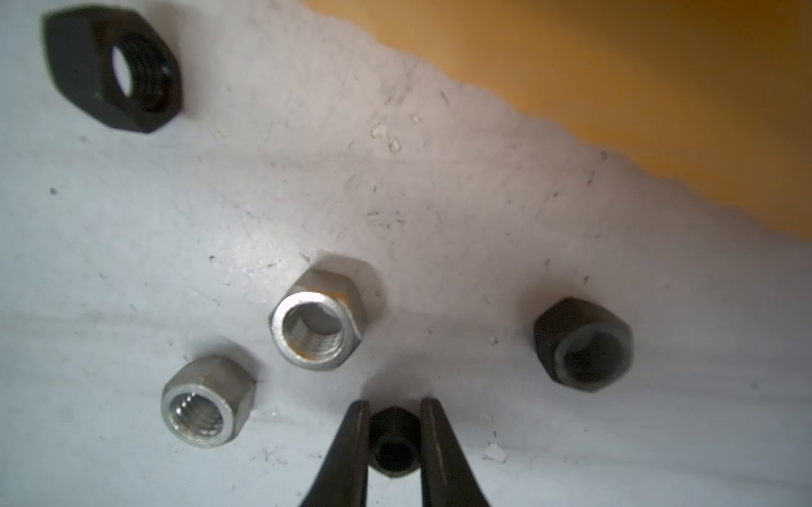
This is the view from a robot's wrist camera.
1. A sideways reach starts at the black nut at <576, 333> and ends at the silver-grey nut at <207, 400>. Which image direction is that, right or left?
left
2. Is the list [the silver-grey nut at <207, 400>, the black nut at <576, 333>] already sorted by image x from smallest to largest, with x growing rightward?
yes
